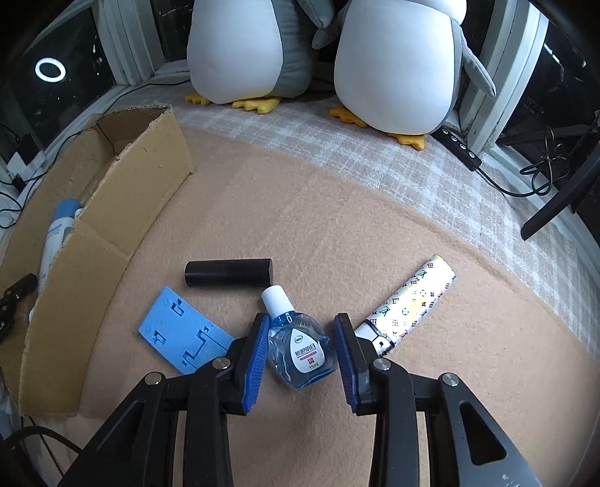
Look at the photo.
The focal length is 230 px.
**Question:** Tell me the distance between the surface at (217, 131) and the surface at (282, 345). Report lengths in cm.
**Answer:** roughly 22.0 cm

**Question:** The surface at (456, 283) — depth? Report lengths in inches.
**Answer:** roughly 5.3 in

